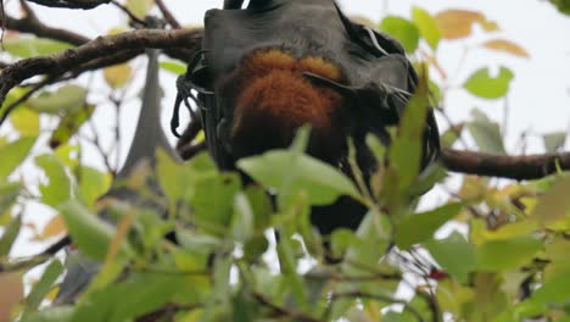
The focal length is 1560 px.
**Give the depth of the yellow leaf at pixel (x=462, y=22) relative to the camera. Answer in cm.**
~154.8 centimeters.

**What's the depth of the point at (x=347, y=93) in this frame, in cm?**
~123.8 centimeters.

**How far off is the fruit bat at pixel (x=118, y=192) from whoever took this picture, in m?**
~1.384 meters.

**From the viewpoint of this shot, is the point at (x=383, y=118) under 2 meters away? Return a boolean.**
True

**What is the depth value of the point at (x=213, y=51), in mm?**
~1284 millimeters.

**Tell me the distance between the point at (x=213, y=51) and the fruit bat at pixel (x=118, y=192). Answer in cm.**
~17.8 centimeters.

